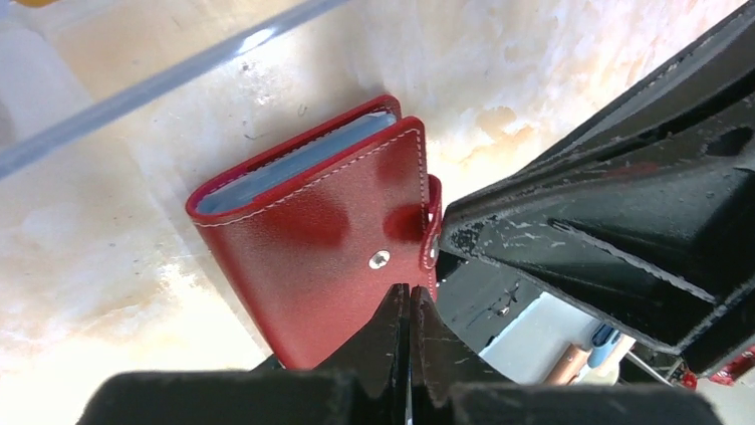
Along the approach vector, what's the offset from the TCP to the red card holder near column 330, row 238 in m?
0.010 m.
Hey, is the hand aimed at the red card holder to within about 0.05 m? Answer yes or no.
Yes.
